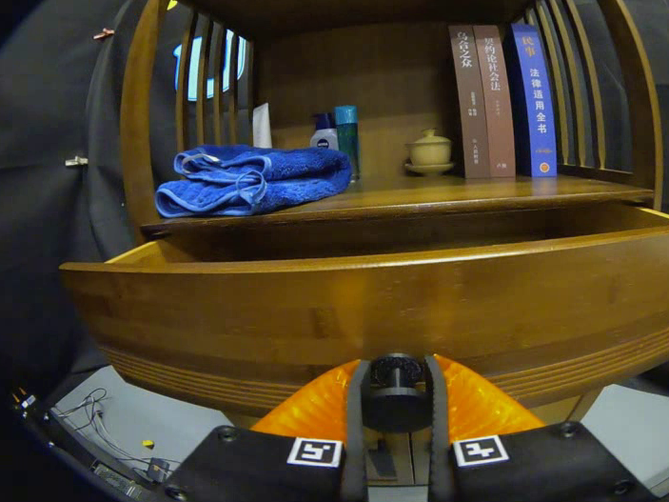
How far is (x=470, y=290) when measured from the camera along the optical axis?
12.7 cm

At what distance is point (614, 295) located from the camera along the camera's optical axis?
0.369 ft

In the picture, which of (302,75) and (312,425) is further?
(302,75)

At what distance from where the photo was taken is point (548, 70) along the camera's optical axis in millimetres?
314

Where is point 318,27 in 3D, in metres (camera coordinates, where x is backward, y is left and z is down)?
(-0.461, 0.063, -0.495)

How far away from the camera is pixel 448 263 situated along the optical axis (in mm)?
125

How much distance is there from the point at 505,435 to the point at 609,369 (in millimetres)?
133

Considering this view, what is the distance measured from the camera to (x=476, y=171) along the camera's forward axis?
377mm

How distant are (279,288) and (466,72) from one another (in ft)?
1.321

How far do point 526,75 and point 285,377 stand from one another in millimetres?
465

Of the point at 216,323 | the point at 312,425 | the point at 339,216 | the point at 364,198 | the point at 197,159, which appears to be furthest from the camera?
the point at 197,159

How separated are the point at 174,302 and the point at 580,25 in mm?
537

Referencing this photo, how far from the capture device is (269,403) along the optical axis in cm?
16.7

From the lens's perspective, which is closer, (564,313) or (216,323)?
(564,313)

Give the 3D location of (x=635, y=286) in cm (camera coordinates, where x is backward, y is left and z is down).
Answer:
(-10.8, -15.7, 2.6)

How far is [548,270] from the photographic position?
0.117m

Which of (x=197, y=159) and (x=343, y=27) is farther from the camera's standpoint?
(x=343, y=27)

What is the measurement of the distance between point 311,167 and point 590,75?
0.367m

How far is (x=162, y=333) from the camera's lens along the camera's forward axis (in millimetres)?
168

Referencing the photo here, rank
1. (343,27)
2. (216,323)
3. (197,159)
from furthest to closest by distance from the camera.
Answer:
1. (343,27)
2. (197,159)
3. (216,323)

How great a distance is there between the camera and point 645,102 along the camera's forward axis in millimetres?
145

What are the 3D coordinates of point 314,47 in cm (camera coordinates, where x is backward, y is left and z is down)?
(-49.2, 6.5, -45.4)

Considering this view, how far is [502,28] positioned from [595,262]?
62.5 cm
